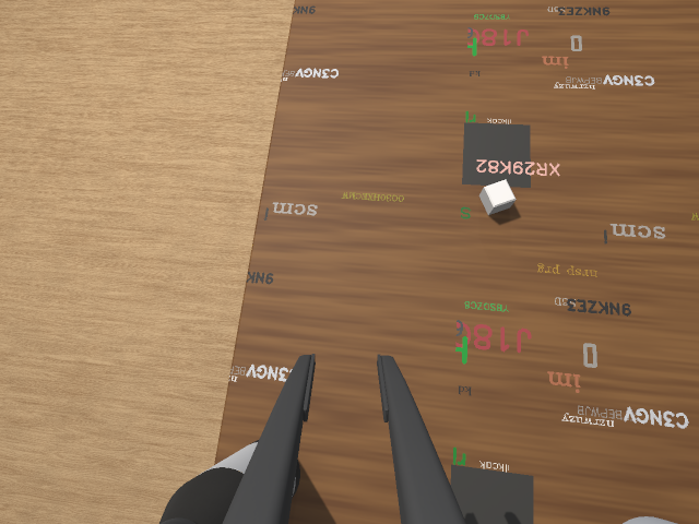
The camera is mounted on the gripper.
is the bottle at pixel (212, 491) behind the cube at pixel (497, 197) depth-wise
=> No
How much farther from the viewer is the point at (526, 75) than the point at (311, 400)? Tell me briefly.
=> About 51 mm further away.
how far the cube at pixel (497, 197) from the bottle at pixel (212, 491)
Tell me briefly.
=> About 260 mm apart.
